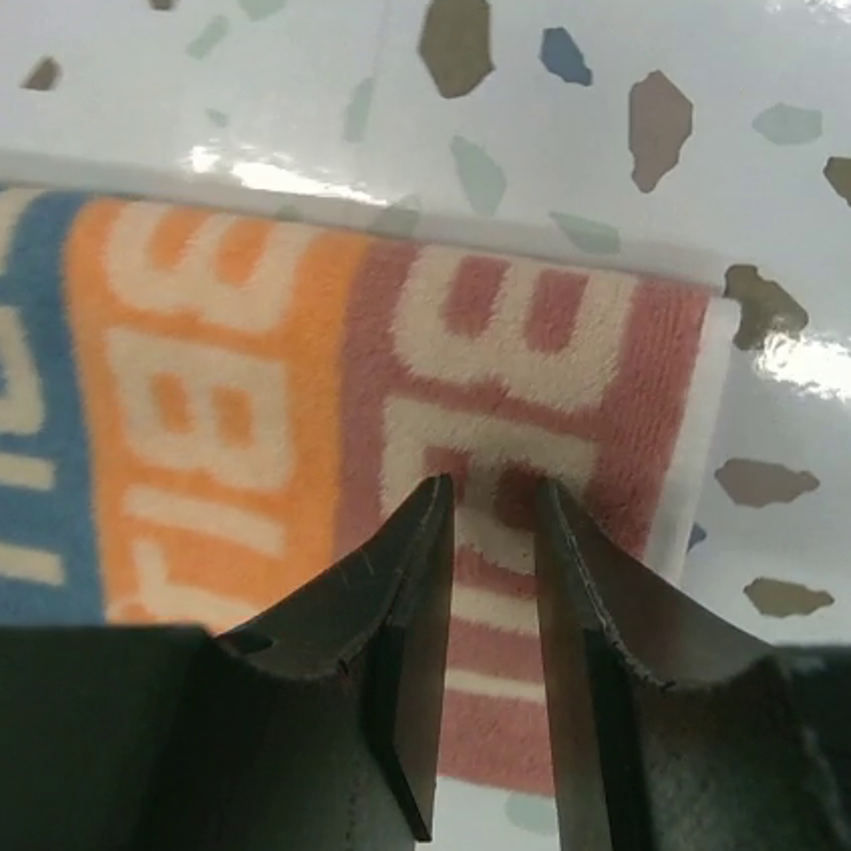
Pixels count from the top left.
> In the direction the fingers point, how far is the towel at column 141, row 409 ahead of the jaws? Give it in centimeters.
2.6
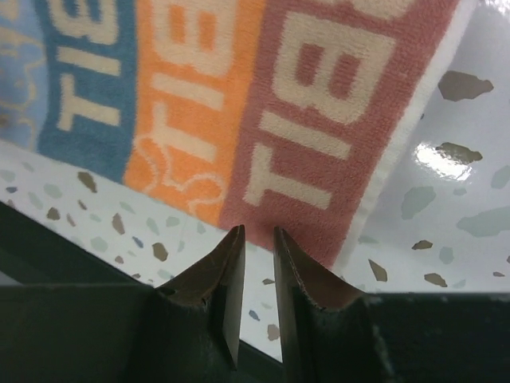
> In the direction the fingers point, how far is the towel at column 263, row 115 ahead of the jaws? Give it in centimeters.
3.7
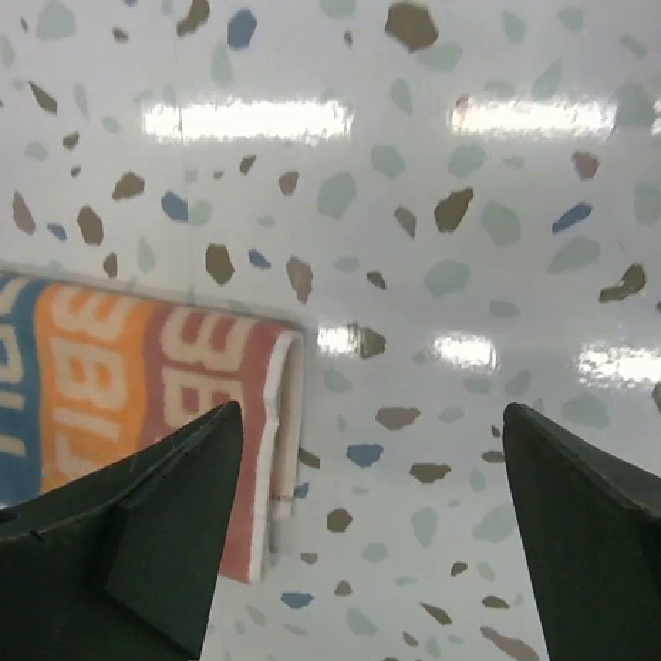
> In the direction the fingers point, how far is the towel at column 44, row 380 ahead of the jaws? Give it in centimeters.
8.7
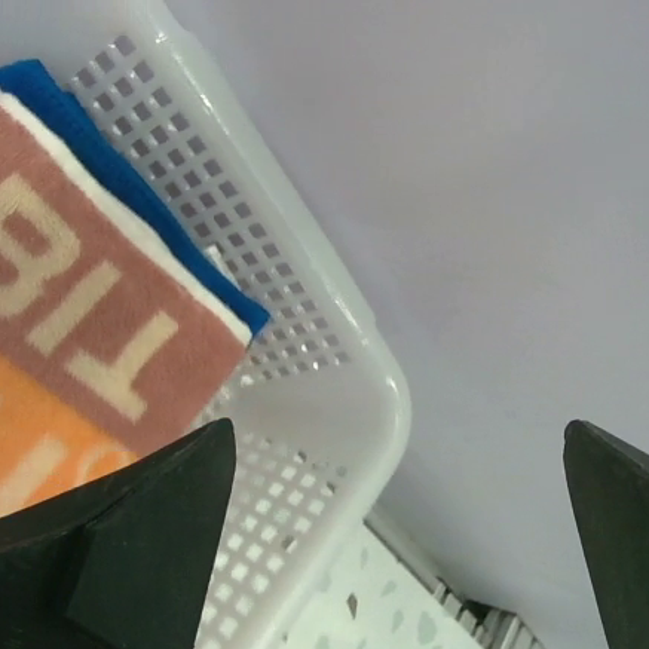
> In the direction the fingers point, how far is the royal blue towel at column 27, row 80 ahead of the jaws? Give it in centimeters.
14.0
